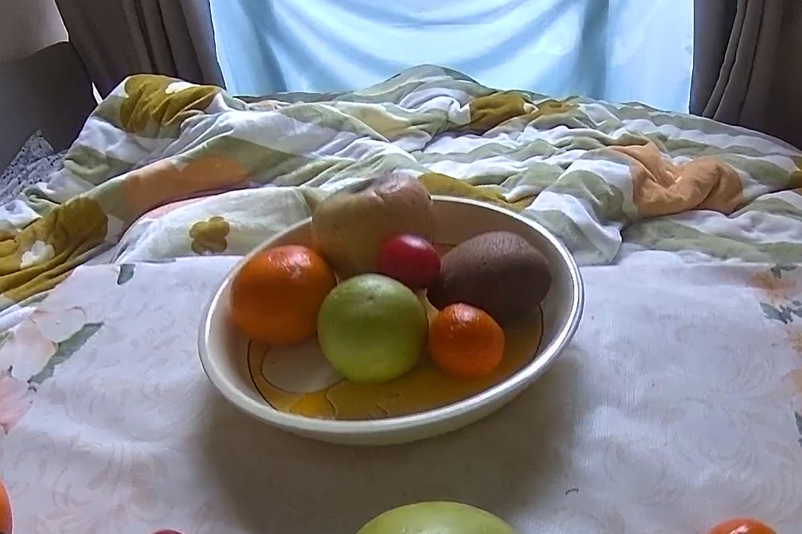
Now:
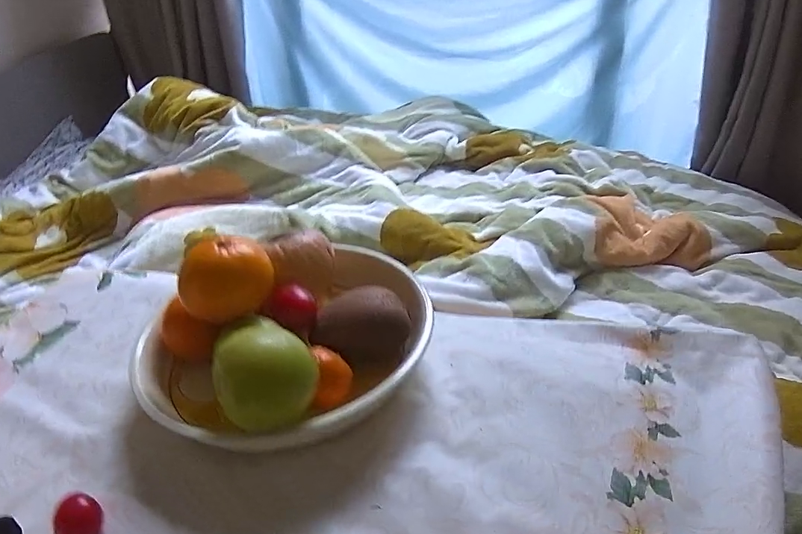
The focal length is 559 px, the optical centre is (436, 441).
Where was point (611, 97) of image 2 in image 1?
[601, 51]
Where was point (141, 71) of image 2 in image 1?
[107, 76]
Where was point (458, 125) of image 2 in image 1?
[456, 90]
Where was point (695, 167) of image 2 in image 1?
[697, 113]
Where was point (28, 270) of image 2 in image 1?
[17, 291]
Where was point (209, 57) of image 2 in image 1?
[178, 53]
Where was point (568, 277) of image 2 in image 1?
[615, 229]
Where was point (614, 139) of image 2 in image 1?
[608, 93]
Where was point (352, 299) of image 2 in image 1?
[473, 248]
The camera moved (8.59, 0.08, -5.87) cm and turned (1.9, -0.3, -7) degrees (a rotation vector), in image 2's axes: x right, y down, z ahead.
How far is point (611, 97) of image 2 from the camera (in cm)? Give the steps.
In image 1: (601, 51)
Lens distortion: too large to triangulate
Estimated depth ≈ 121.3 cm
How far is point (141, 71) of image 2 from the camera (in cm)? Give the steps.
In image 1: (107, 76)
Lens distortion: too large to triangulate
Estimated depth ≈ 127.0 cm
